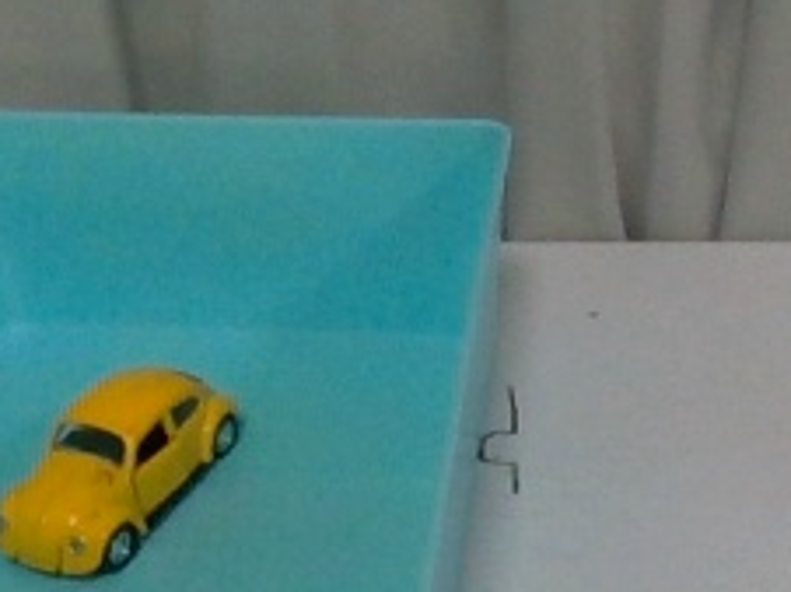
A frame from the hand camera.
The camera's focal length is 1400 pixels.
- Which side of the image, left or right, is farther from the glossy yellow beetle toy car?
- right
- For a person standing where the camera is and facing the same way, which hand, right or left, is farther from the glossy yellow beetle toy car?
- right
